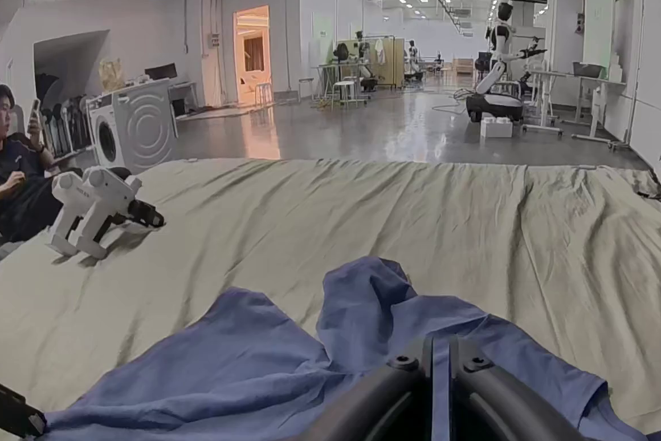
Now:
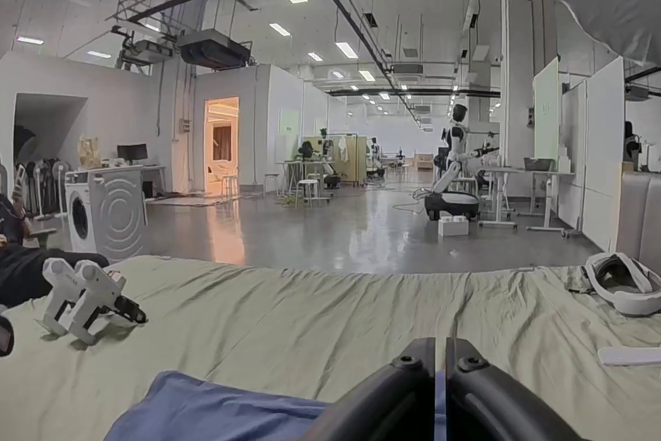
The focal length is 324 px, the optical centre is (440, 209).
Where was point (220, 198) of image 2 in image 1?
[254, 107]
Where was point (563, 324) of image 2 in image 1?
[638, 227]
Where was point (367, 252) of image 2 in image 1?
[405, 150]
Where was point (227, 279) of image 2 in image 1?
[255, 173]
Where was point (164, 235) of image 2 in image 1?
[197, 148]
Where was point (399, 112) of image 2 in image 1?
[437, 15]
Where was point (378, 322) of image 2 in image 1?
[429, 211]
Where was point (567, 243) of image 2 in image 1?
[613, 155]
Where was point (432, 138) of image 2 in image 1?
[472, 43]
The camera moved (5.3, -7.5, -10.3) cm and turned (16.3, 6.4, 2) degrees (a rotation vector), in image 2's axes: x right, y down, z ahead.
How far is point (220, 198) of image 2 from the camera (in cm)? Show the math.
In image 1: (254, 107)
Lens distortion: too large to triangulate
Depth by eye ≈ 558.2 cm
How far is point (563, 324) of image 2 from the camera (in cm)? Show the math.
In image 1: (638, 227)
Lens distortion: too large to triangulate
Depth by eye ≈ 69.6 cm
